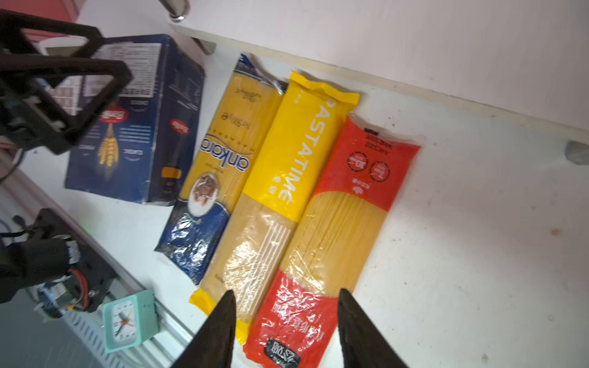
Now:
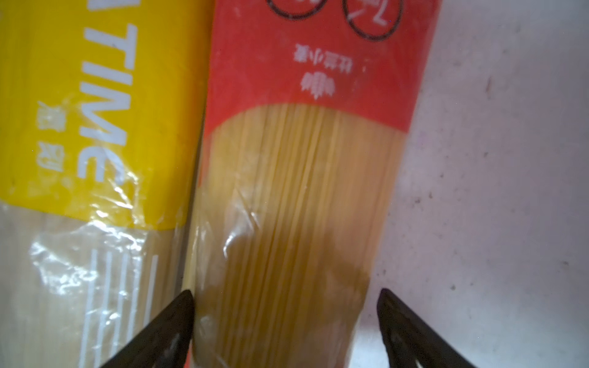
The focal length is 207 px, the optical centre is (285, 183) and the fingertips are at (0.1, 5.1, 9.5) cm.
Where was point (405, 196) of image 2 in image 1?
[388, 236]
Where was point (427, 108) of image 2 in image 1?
[402, 205]
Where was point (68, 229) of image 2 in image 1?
[268, 212]
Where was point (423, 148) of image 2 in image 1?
[399, 219]
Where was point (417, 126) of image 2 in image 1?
[397, 210]
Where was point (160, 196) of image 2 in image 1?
[298, 210]
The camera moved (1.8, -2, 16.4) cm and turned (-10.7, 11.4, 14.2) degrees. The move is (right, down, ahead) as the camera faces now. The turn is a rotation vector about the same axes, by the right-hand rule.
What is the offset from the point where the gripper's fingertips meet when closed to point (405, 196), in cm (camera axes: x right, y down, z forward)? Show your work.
Same point in image 1: (388, 236)
Lens distortion: small
With the camera's turn undone = (388, 236) rotated by (10.7, -11.4, -14.2) degrees = (344, 175)
Parallax in x = 344 - 405 = -61 px
Pixels from centre = 344 - 285 = 59 px
Depth = (focal length * move right - pixels from centre * move ahead) / parallax = (207 * 1.8 - 59 * 16.4) / (-61) = (372.6 - 967.6) / (-61) = -595 / (-61) = 9.8 cm
Right of the camera = (x - centre x) * depth / focal length = (405 - 285) * 9.8 / 207 = 5.7 cm
Down from the camera = (y - centre y) * depth / focal length = (196 - 183) * 9.8 / 207 = 0.6 cm
From the fingertips = (right, down, depth) - fingertips = (5.7, 0.6, 9.8) - (0.1, 5.1, 9.5) = (5.6, -4.5, 0.3) cm
Is that point where the fingertips would close? no
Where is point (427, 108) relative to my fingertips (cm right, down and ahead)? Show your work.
Same point in image 1: (402, 205)
Lens distortion: small
With the camera's turn undone = (402, 205) rotated by (10.7, -11.4, -14.2) degrees = (351, 144)
Parallax in x = 351 - 427 = -76 px
Pixels from centre = 351 - 285 = 66 px
Depth = (focal length * move right - pixels from centre * move ahead) / parallax = (207 * 1.8 - 66 * 16.4) / (-76) = (372.6 - 1082.4) / (-76) = -709.8 / (-76) = 9.3 cm
Right of the camera: about 6.4 cm
Down from the camera: about -3.2 cm
From the fingertips = (right, down, depth) - fingertips = (6.4, -3.2, 9.3) - (0.1, 5.1, 9.5) = (6.3, -8.3, -0.2) cm
Is that point where the fingertips would close? no
